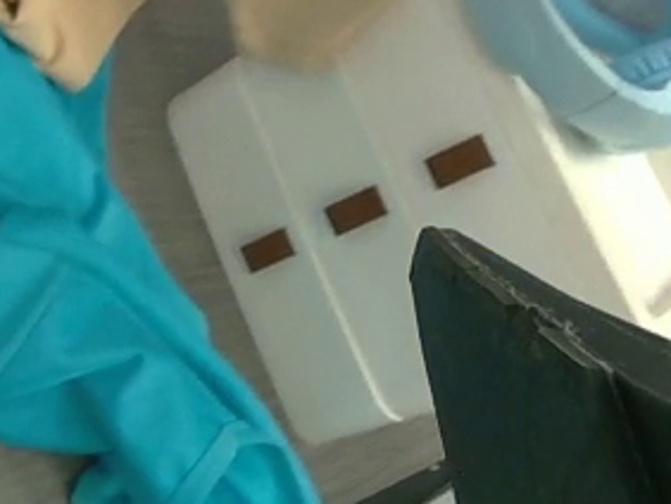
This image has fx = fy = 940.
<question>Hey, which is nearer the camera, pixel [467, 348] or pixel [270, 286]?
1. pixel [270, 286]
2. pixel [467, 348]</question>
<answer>2</answer>
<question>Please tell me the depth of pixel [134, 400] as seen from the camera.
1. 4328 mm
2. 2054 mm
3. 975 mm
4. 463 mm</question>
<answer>4</answer>
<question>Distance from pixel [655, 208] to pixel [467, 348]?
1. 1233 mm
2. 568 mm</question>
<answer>2</answer>
